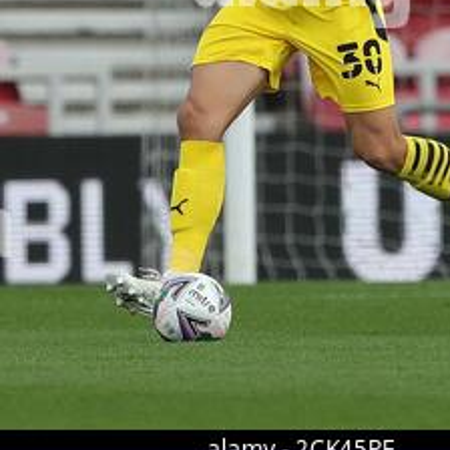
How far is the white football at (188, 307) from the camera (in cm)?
806.2
